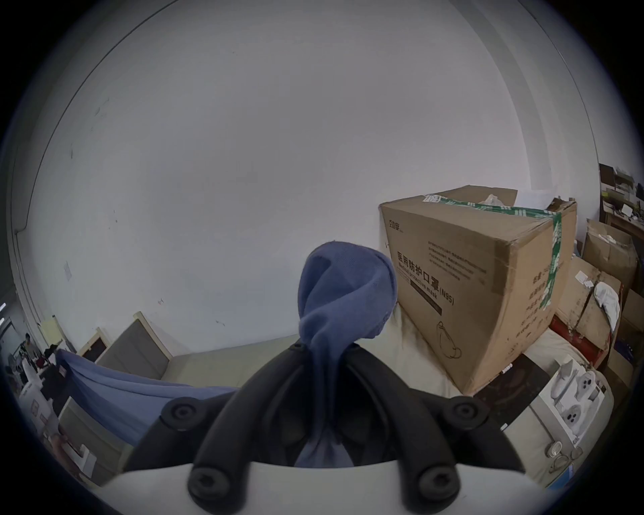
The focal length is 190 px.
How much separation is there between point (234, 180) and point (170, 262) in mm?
536

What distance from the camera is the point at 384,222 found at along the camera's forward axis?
2.639 ft

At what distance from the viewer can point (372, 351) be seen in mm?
683

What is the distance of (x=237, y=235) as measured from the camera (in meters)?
0.770

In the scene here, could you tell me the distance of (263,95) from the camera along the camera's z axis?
585mm

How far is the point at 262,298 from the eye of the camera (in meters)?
0.875

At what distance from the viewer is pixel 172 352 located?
3.095 ft

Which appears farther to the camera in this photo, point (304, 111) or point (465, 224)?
point (304, 111)

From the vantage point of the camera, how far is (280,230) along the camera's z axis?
78.3cm

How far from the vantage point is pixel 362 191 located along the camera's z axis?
0.762m

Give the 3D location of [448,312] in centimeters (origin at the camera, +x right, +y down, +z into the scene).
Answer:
(36.2, 15.7, 45.3)

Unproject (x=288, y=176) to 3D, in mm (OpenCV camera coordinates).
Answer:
(-133, -326, 717)

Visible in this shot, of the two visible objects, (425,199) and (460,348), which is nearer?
(460,348)

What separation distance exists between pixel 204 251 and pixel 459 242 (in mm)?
946

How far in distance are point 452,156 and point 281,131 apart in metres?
0.830

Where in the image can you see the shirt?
[343,293]

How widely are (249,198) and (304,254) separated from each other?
13.24 inches
